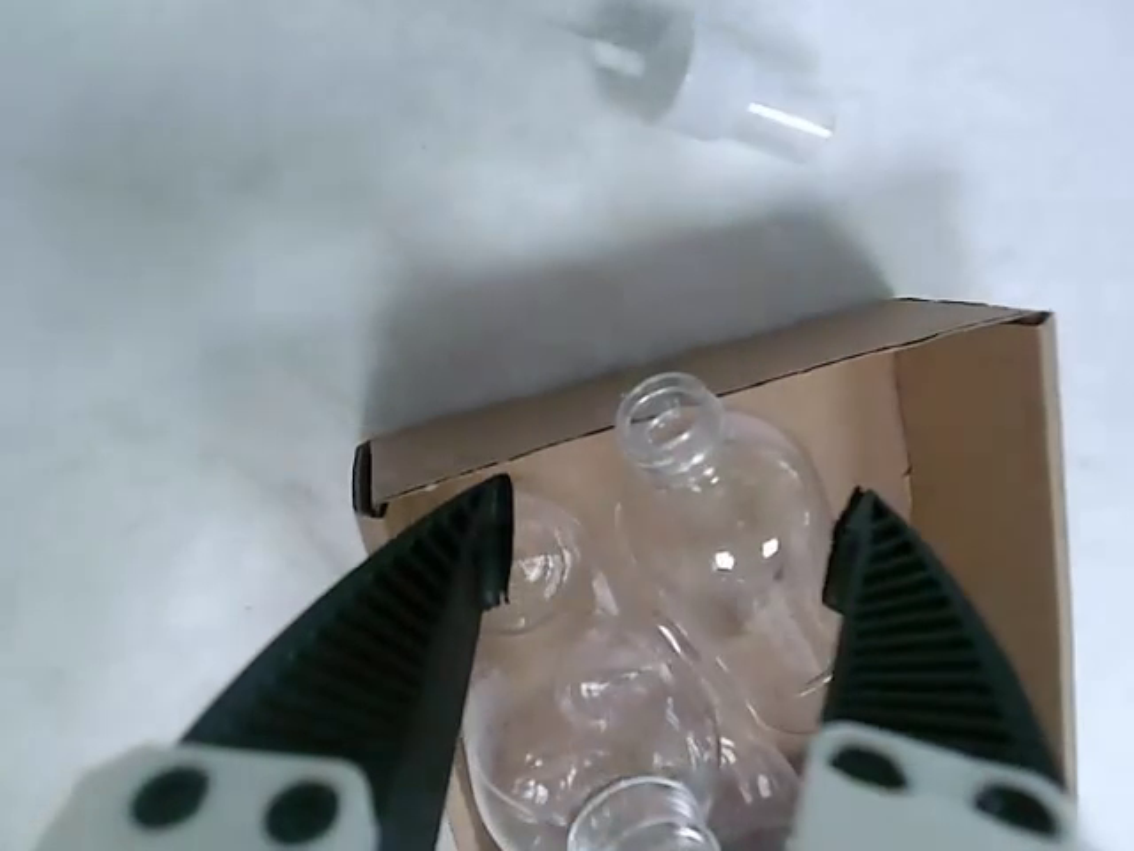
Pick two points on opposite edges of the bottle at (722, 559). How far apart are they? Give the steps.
True size ≈ 5.9 cm
Opposite edges: (658, 596), (825, 500)
Size in pixels = √((825 − 658)² + (596 − 500)²) = 193 px
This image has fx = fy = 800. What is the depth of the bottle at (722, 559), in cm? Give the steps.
Depth = focal length × true size ÷ size in pixels = 800 × 5.9 ÷ 193 = 24.5 cm
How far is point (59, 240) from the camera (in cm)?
17.9
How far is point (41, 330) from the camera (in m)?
0.182
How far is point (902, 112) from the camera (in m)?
0.225
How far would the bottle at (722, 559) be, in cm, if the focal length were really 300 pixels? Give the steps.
Depth = focal length × true size ÷ size in pixels = 300 × 5.9 ÷ 193 = 9.2 cm
